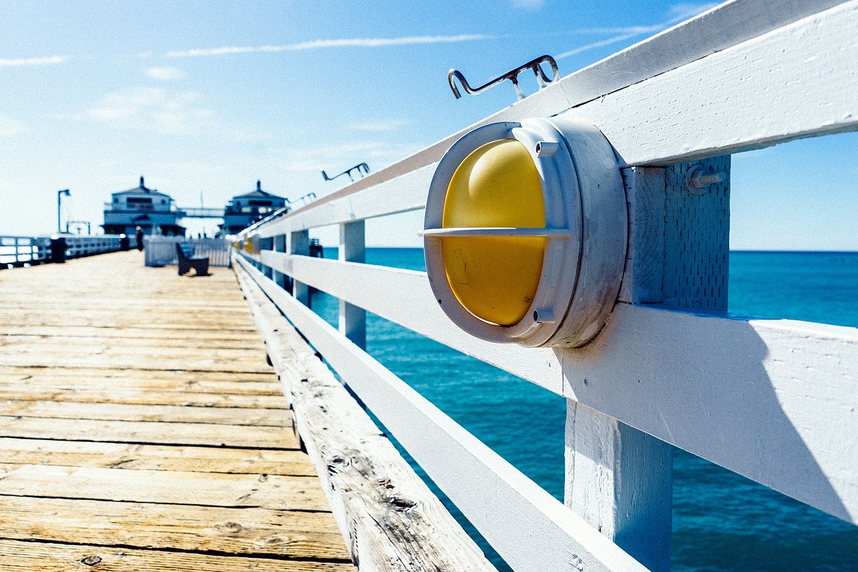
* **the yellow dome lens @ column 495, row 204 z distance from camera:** 92 centimeters
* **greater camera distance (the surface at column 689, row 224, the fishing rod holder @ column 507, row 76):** the fishing rod holder @ column 507, row 76
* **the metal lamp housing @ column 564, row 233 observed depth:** 84 centimeters
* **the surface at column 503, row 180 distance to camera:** 92 centimeters
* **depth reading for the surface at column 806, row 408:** 71 centimeters
